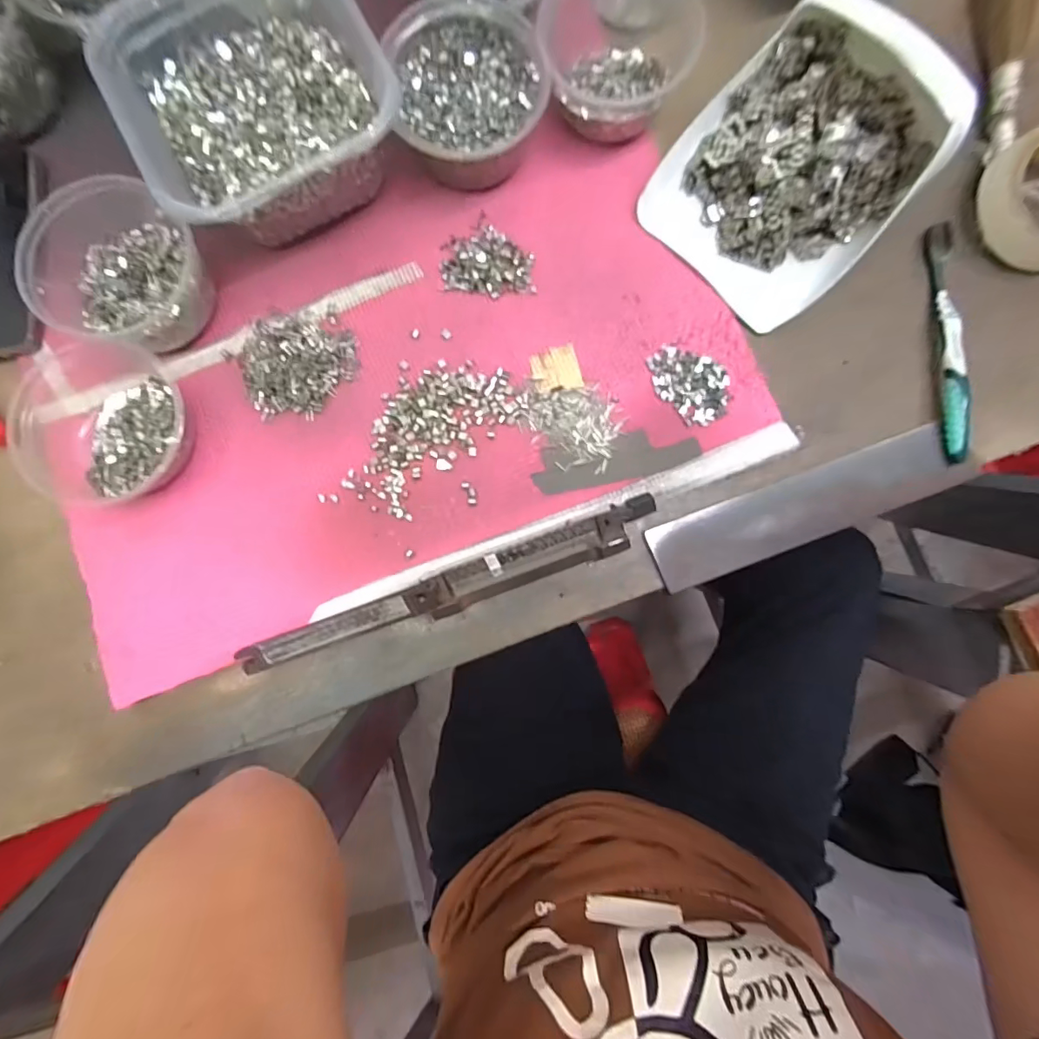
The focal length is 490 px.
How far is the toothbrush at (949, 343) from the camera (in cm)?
37.0
